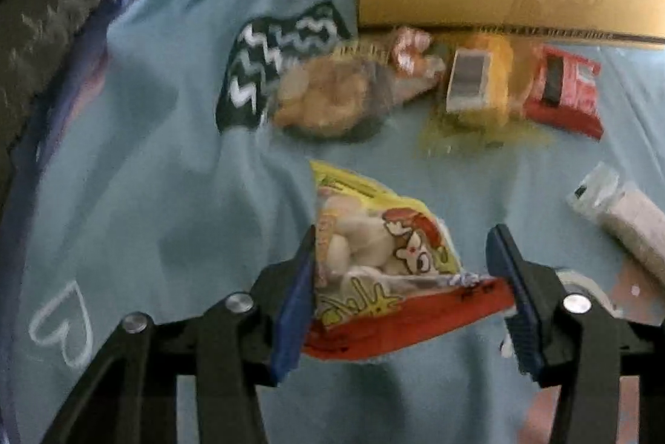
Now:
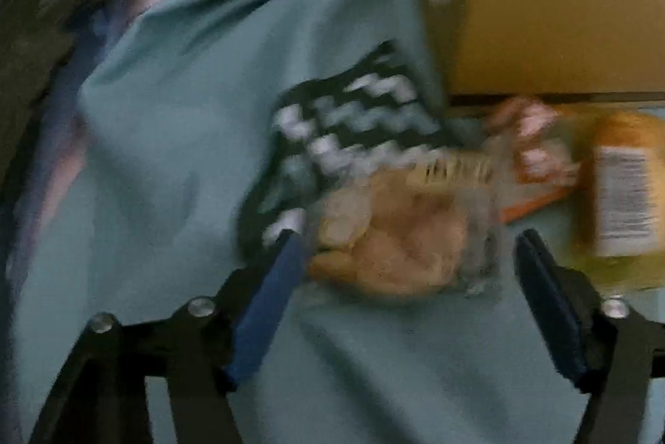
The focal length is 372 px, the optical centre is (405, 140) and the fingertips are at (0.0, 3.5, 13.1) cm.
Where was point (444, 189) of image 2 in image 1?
[352, 60]
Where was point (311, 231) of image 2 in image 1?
[272, 96]
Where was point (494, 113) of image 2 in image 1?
[386, 36]
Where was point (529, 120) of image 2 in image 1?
[404, 35]
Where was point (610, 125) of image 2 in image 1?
[473, 39]
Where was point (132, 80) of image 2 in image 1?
[144, 24]
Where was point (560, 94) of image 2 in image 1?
[448, 26]
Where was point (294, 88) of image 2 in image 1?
[258, 22]
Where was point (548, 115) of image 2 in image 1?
[423, 36]
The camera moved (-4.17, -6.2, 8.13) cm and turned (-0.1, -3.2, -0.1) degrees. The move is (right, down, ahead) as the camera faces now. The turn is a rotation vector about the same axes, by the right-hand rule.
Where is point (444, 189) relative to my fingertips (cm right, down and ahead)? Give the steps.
Same point in image 1: (352, 60)
Lens distortion: small
Without the rotation = (352, 60) rotated by (0.1, 3.2, 0.1) degrees = (373, 60)
Disparity in y = 60 - 189 = -129 px
Pixels from centre = 60 - 140 = -80 px
Depth = (focal length · move down - pixels from centre · move ahead) / disparity = (372 · (-6.2) - (-80) · 8.13) / (-129) = (-2306.4 - (-650.4)) / (-129) = -1656 / (-129) = 12.8 cm
Right of the camera = (x - centre x) · depth / focal length = (444 - 405) · 12.8 / 372 = 1.3 cm
Down from the camera = (y - centre y) · depth / focal length = (189 - 140) · 12.8 / 372 = 1.7 cm
Offset = (right, down, depth) - fingertips = (1.3, 1.7, 12.8) - (0.0, 3.5, 13.1) = (1.3, -1.8, -0.3) cm
Between the fingers? maybe
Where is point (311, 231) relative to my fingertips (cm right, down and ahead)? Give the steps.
Same point in image 1: (272, 96)
Lens distortion: small
Without the rotation = (272, 96) rotated by (0.1, 3.2, 0.1) degrees = (295, 96)
Disparity in y = 96 - 231 = -135 px
Pixels from centre = 96 - 140 = -44 px
Depth = (focal length · move down - pixels from centre · move ahead) / disparity = (372 · (-6.2) - (-44) · 8.13) / (-135) = (-2306.4 - (-357.72)) / (-135) = -1948.68 / (-135) = 14.4 cm
Right of the camera ≈ -3.8 cm
Down from the camera ≈ 3.7 cm
Offset = (right, down, depth) - fingertips = (-3.8, 3.7, 14.4) - (0.0, 3.5, 13.1) = (-3.8, 0.2, 1.3) cm
Between the fingers? maybe
